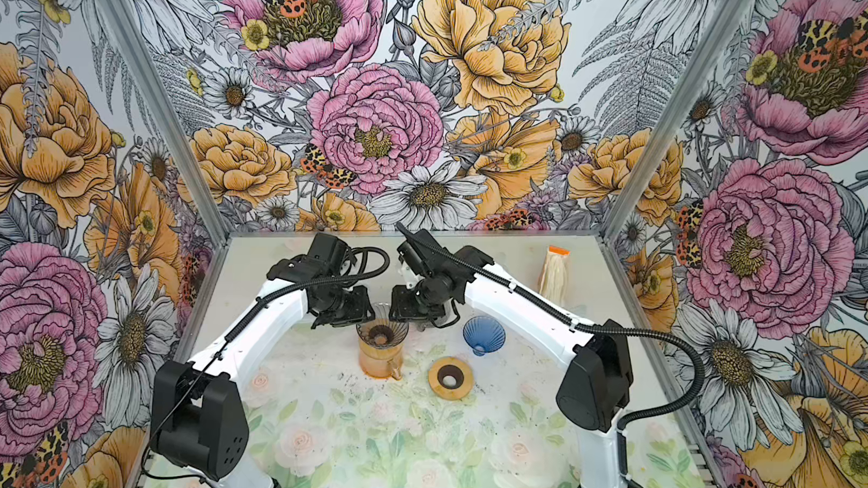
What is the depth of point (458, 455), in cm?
83.6
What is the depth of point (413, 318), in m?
0.765
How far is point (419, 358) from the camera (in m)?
0.978
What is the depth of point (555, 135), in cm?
103.4
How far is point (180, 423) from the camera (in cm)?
46.6
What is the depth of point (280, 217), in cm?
123.4
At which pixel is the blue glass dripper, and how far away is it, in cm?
(485, 334), 96.8 cm
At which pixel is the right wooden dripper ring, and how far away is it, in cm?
(451, 378), 93.9 cm
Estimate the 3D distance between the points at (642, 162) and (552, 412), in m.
0.692
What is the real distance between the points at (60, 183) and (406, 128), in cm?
70.5
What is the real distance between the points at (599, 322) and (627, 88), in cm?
56.2
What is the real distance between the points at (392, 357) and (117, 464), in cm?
58.9
